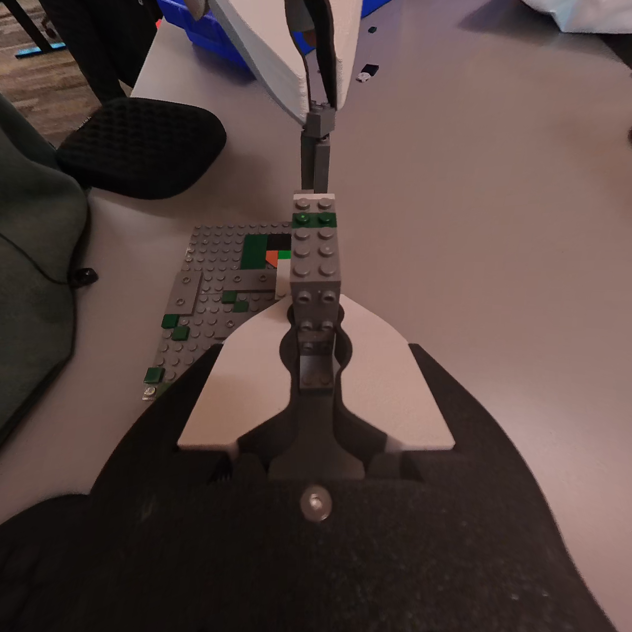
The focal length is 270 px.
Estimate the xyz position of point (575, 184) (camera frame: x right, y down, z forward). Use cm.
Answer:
(20.9, -10.6, 21.4)

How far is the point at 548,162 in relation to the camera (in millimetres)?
227

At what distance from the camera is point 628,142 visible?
22.6 cm

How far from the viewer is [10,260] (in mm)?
172

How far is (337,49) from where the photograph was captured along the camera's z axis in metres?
0.117

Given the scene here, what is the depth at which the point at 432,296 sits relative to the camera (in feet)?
0.617

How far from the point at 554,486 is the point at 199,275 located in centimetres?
22.9

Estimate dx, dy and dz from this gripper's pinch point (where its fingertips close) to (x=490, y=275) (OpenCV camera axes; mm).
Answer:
(125, -21, 46)

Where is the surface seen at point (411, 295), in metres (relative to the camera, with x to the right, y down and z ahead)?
(0.069, -0.015, 0.190)

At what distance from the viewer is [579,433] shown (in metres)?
0.145

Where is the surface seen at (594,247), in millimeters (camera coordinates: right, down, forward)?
(199, -49, 189)

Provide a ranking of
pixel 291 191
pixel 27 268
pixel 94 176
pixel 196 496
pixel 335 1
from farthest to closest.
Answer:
pixel 94 176 → pixel 291 191 → pixel 27 268 → pixel 335 1 → pixel 196 496

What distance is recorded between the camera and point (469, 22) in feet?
1.096

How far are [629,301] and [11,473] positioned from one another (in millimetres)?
413

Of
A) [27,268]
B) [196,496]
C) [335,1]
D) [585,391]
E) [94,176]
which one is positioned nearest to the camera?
[196,496]

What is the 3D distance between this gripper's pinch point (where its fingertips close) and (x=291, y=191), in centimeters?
15.0

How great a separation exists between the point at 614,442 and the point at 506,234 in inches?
5.66

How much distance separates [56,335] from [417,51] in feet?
1.549

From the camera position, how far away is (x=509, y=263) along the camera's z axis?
192mm

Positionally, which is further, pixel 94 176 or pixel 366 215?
pixel 94 176

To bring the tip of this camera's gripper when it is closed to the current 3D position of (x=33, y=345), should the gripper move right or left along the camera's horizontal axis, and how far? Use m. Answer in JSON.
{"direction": "left", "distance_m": 0.184}

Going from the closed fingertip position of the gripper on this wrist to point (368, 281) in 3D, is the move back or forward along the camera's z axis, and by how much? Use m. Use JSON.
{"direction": "forward", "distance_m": 0.055}

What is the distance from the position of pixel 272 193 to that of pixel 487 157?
19.7 cm

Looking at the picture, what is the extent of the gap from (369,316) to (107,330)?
0.684ft

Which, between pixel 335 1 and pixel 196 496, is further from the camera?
pixel 335 1

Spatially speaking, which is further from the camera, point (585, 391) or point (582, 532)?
point (585, 391)

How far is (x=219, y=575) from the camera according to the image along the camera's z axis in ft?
0.135
